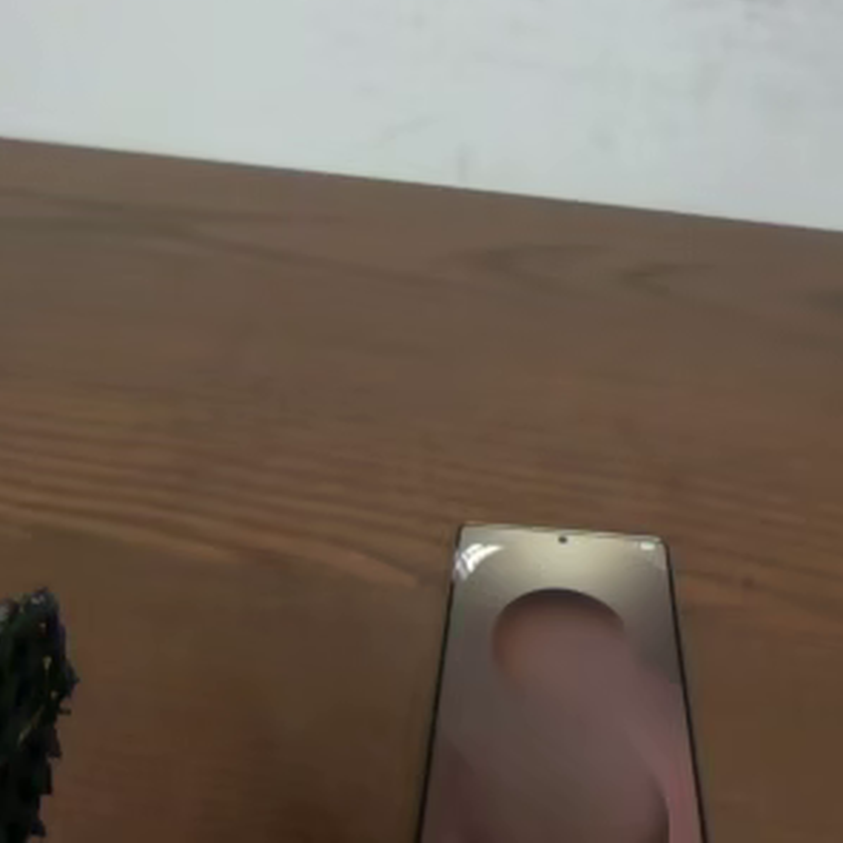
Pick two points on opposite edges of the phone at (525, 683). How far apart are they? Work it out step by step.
Real size ~ 7.8 cm
Opposite edges: (440, 683), (684, 683)
Size in pixels = 684 - 440 = 244 px
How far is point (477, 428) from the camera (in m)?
0.398
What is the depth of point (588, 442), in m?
0.397
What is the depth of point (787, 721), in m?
0.286
